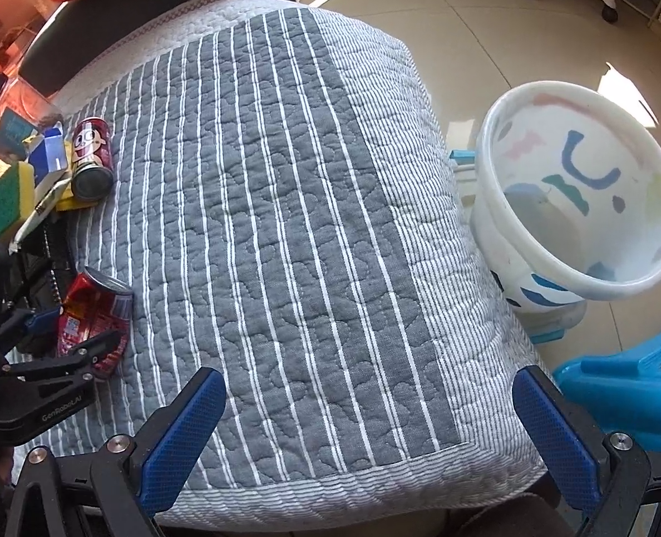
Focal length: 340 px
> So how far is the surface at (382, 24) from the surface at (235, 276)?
about 777 mm
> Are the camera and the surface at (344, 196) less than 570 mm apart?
yes
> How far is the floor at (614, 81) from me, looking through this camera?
about 548 mm
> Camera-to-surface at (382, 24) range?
about 690 mm
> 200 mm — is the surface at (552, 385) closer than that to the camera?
yes
